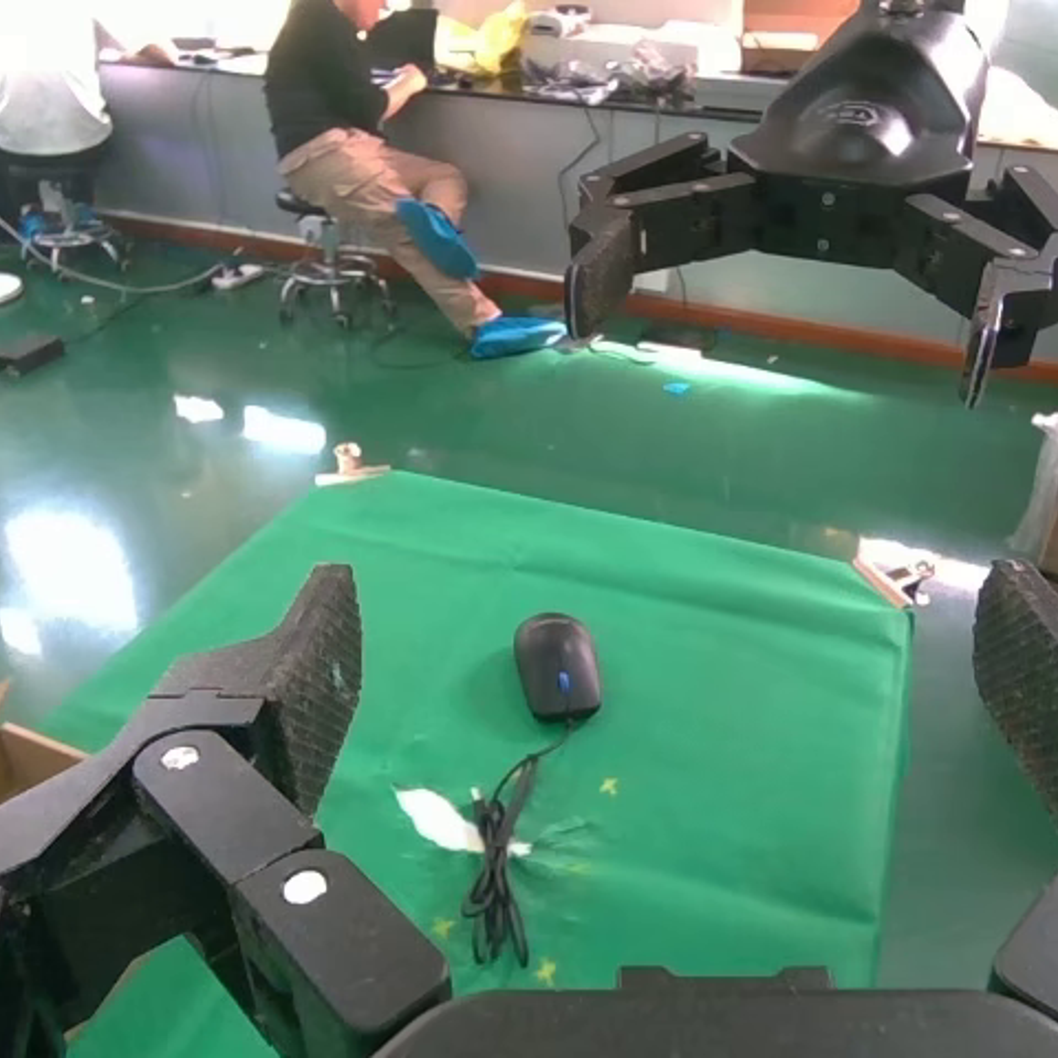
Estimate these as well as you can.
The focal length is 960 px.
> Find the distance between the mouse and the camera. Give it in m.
roughly 0.755 m
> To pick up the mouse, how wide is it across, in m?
roughly 0.060 m
